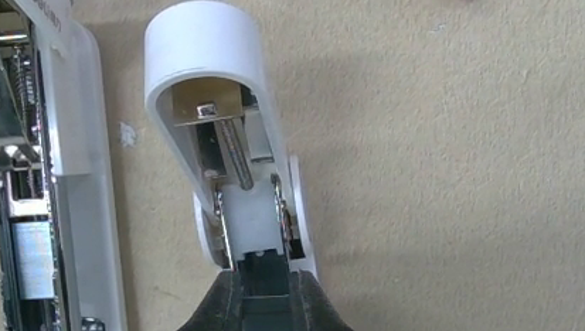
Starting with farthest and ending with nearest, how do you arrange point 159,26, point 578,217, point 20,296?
point 578,217, point 20,296, point 159,26

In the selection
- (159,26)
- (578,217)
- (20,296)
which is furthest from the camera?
(578,217)

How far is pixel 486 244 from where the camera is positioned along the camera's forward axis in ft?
0.572

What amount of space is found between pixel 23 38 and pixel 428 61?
0.104 m

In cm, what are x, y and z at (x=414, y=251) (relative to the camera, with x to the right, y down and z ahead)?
(3.4, 2.5, 17.5)

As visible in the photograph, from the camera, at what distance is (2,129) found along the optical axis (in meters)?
0.143

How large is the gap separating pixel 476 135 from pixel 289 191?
59 mm

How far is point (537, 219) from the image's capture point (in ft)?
0.570

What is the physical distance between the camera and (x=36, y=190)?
0.150 metres

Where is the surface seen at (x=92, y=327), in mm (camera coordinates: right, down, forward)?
(-55, 45, 164)

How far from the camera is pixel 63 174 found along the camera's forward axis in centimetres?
15.0

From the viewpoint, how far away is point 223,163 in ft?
0.454

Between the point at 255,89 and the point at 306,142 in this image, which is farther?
the point at 306,142

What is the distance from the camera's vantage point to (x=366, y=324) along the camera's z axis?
0.578ft

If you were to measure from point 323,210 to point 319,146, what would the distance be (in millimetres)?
18

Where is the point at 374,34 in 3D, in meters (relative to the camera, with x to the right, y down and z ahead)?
(0.022, -0.036, 0.174)

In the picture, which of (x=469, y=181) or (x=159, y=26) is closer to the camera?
(x=159, y=26)

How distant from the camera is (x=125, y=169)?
177mm

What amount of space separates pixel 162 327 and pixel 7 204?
5.7cm

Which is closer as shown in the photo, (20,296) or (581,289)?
(20,296)

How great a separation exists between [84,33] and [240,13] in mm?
73

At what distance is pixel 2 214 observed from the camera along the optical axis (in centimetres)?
15.1

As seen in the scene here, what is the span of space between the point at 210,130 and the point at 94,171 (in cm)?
5.5
